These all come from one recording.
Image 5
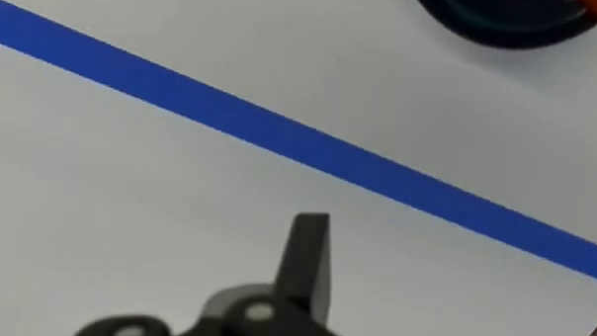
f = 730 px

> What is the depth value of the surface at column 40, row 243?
45.9 cm from the camera.
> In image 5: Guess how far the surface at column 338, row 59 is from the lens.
Looks like 38.6 cm.
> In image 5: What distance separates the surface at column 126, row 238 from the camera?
About 45.4 cm from the camera.
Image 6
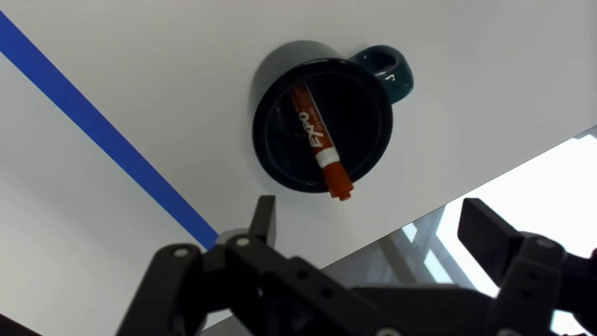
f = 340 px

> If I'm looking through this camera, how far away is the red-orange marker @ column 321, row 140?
I'd say 25.6 cm.
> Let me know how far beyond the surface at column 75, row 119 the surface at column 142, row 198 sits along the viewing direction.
Approximately 5.1 cm.
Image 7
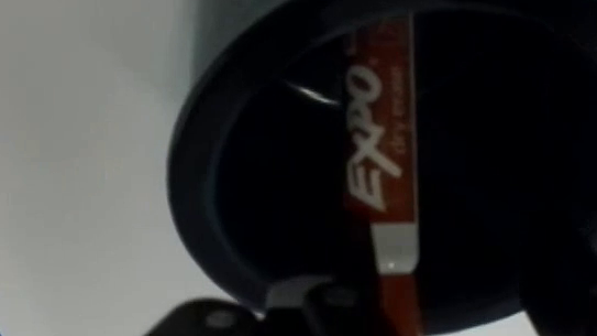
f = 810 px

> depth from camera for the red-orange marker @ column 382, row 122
The red-orange marker @ column 382, row 122 sits about 17.8 cm away.
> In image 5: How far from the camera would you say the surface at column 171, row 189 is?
Its depth is about 43.4 cm.
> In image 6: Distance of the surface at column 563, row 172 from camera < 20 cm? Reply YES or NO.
NO
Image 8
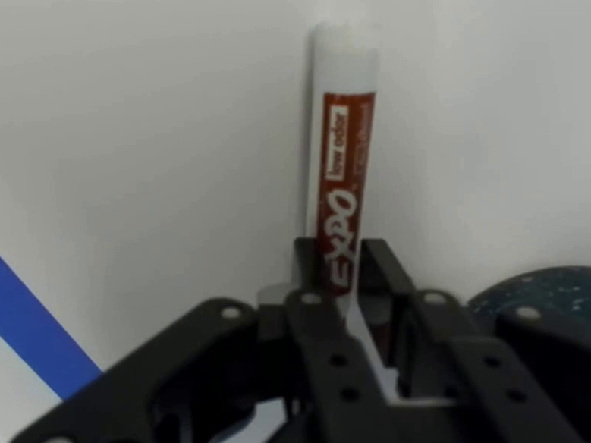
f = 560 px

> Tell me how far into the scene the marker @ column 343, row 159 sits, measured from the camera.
Maybe 16.0 cm.
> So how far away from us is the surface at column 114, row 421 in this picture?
8.7 cm.
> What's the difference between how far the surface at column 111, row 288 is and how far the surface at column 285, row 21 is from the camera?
4.0 cm, approximately.
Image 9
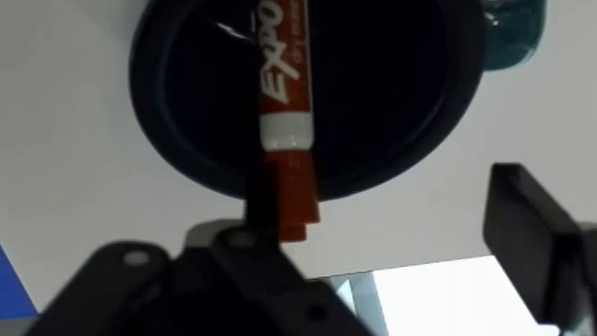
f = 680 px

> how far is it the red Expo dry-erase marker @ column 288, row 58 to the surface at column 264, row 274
10.6 cm or so.
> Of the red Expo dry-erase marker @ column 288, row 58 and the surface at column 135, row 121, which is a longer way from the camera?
That would be the surface at column 135, row 121.
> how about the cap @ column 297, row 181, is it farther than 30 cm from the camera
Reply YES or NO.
NO
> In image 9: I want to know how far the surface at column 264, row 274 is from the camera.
It's roughly 11.2 cm from the lens.
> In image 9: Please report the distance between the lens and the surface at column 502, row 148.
It's 35.2 cm away.
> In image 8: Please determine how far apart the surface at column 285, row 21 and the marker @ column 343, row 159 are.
Roughly 4.2 cm in a straight line.
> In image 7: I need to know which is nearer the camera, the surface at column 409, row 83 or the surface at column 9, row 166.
Should be the surface at column 409, row 83.
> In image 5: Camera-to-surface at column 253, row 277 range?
Somewhere near 46.6 cm.
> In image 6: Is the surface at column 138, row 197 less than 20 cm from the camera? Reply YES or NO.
NO
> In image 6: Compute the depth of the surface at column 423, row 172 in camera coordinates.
Estimated at 39.1 cm.
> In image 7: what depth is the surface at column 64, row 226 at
Depth: 29.3 cm.
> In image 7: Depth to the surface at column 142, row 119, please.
Close to 26.1 cm.
